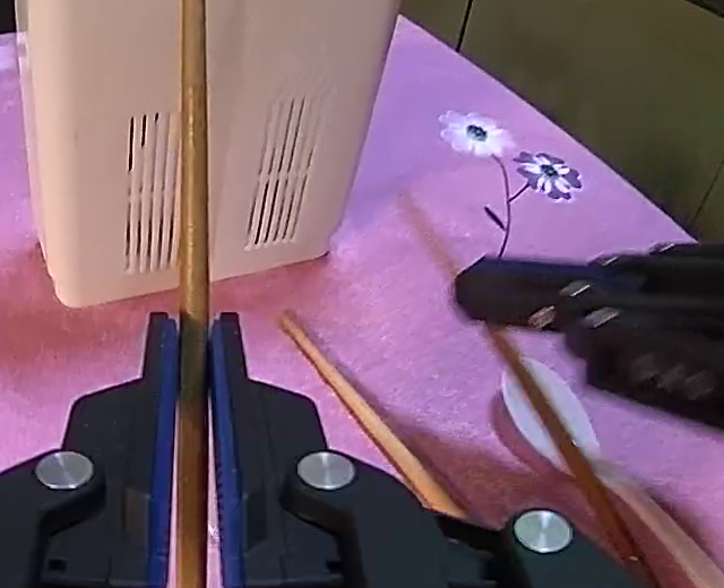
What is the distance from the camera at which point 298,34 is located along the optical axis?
22.8cm

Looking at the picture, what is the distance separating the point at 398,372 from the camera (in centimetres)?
29.7

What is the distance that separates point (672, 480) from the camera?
0.942 feet

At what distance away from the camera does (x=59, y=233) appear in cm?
24.4

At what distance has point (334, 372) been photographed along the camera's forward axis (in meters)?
0.29

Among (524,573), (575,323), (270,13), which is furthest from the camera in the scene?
(270,13)

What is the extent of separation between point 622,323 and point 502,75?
0.82 meters

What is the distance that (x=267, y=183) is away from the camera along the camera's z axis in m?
0.28

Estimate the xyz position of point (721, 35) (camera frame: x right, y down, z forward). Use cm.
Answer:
(46.4, -28.5, 74.4)

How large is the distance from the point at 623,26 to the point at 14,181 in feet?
2.48

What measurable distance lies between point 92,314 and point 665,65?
2.568ft

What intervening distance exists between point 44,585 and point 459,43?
3.085ft

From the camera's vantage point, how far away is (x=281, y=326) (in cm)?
30.0

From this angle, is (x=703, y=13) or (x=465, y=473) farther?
(x=703, y=13)

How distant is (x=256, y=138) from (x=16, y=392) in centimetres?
13.4

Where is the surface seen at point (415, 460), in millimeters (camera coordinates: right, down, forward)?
(23, 65, 266)

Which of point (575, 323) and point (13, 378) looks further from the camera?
point (13, 378)

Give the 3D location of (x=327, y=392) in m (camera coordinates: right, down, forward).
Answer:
(-0.013, 0.040, 0.281)

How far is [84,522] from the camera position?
7.5 centimetres

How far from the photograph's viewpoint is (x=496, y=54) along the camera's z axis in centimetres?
89.9

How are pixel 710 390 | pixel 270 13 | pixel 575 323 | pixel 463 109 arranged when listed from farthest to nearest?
pixel 463 109 > pixel 270 13 > pixel 575 323 > pixel 710 390

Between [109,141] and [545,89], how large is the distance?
0.78m

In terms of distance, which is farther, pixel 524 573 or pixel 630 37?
pixel 630 37
